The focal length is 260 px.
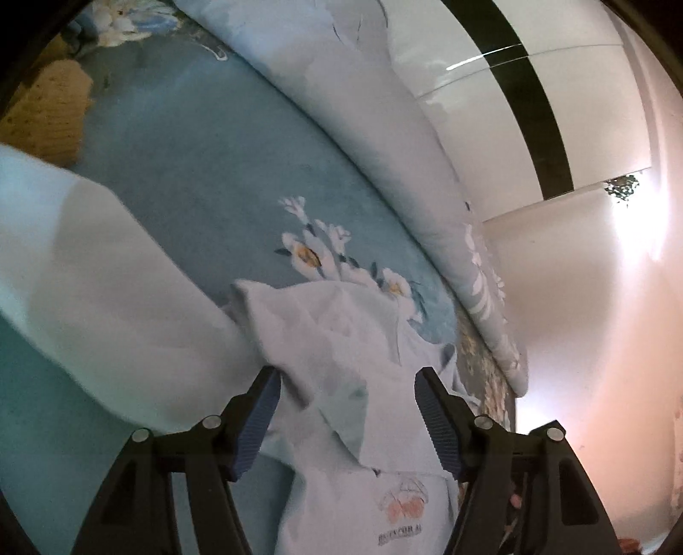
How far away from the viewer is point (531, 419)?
152.1cm

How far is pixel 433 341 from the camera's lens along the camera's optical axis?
363 millimetres

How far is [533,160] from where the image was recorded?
121.1cm

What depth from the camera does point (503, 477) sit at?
4.6 cm

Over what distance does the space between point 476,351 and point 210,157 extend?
0.609 m

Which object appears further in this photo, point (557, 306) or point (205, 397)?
point (557, 306)

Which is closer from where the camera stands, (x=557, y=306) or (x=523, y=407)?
(x=523, y=407)

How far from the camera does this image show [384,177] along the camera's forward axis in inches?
13.06

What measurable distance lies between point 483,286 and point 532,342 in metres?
2.070

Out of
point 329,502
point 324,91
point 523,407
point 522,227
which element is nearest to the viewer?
point 329,502

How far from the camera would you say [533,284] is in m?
2.246

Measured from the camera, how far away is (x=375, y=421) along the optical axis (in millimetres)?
207

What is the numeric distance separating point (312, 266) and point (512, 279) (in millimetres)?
2950

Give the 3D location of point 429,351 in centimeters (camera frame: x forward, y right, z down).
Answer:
(33.5, 11.4, 7.5)

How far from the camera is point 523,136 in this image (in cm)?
112.0

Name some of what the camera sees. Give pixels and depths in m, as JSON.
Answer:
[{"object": "white shirt", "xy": [341, 341], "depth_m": 0.204}]

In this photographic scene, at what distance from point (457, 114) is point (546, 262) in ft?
6.765

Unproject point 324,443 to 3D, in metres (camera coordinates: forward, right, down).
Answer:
(0.161, -0.015, 0.104)
